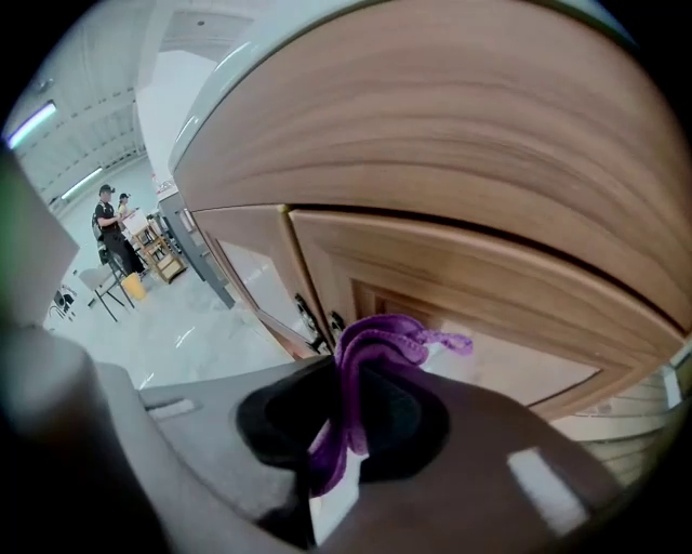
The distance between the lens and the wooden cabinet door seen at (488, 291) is 6.0 centimeters.
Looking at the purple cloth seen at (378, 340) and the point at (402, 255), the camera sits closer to the point at (402, 255).
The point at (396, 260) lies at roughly 7.7 centimeters from the camera.
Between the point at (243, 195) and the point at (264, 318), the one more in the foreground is the point at (243, 195).
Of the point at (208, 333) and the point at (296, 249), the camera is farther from the point at (208, 333).
